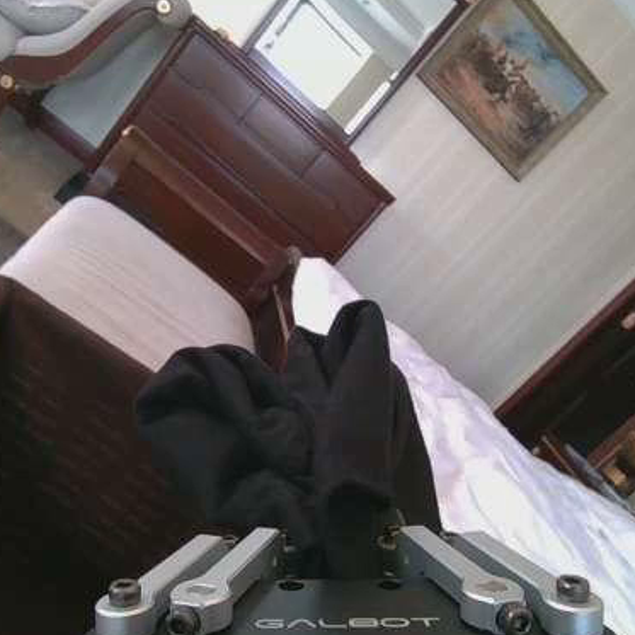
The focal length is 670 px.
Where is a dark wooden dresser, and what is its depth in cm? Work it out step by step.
Location: (210, 108)
Edges: (145, 87), (355, 239)
Apparent span = √((355 − 145)² + (239 − 87)²) = 259 px
Actual span ≈ 110.8 cm
Distance = focal length × actual span / apparent span = 670 × 110.8 / 259 = 286.6 cm
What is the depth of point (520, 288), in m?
3.818
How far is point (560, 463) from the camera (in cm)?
275.2
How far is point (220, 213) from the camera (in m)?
1.559
